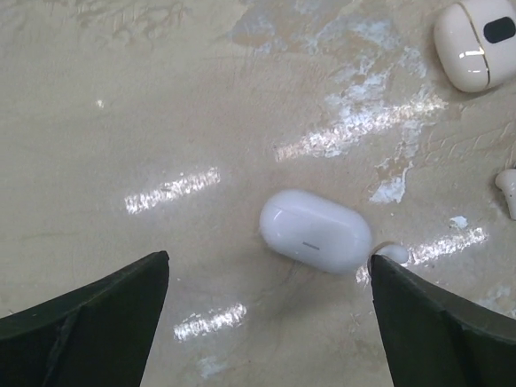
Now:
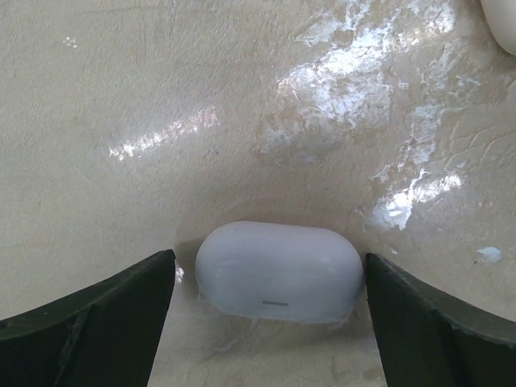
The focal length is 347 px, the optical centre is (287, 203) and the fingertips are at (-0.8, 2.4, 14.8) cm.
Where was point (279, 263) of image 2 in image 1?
[317, 213]
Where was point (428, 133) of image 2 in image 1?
[413, 138]
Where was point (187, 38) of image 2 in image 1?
[261, 75]
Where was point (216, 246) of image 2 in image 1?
[277, 201]
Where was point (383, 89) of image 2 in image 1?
[383, 110]
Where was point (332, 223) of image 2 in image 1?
[350, 197]
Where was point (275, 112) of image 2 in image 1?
[314, 122]
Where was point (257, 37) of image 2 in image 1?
[305, 76]
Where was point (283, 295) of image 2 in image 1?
[317, 239]
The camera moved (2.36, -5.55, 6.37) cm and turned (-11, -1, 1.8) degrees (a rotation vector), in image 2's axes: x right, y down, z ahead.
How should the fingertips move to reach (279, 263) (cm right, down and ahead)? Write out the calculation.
In image 1: (317, 213)
Lens distortion: small
Without the rotation = (317, 213) rotated by (11, 1, -1.8) degrees = (323, 145)
Shift in y = 145 - 263 = -118 px
Pixels from centre = 145 - 203 = -58 px
Depth = (focal length * move down - pixels from centre * move ahead) / shift = (347 * (-5.55) - (-58) * 6.37) / (-118) = (-1925.85 - (-369.46)) / (-118) = -1556.39 / (-118) = 13.2 cm
Right of the camera = (x - centre x) * depth / focal length = (279 - 287) * 13.2 / 347 = -0.3 cm
Down from the camera = (y - centre y) * depth / focal length = (263 - 203) * 13.2 / 347 = 2.3 cm
From the fingertips = (right, down, depth) - fingertips = (-0.3, 2.3, 13.2) - (-0.8, 2.4, 14.8) = (0.5, -0.1, -1.6) cm
Would the fingertips close on that exact spot? maybe
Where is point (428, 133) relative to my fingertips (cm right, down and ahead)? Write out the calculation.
In image 1: (413, 138)
Lens distortion: small
Without the rotation = (413, 138) rotated by (11, 1, -1.8) degrees = (424, 60)
Shift in y = 60 - 133 = -73 px
Pixels from centre = 60 - 203 = -143 px
Depth = (focal length * move down - pixels from centre * move ahead) / shift = (347 * (-5.55) - (-143) * 6.37) / (-73) = (-1925.85 - (-910.91)) / (-73) = -1014.94 / (-73) = 13.9 cm
Right of the camera = (x - centre x) * depth / focal length = (428 - 287) * 13.9 / 347 = 5.6 cm
Down from the camera = (y - centre y) * depth / focal length = (133 - 203) * 13.9 / 347 = -2.8 cm
From the fingertips = (right, down, depth) - fingertips = (5.6, -2.8, 13.9) - (-0.8, 2.4, 14.8) = (6.4, -5.2, -0.9) cm
Would the fingertips close on that exact spot? no
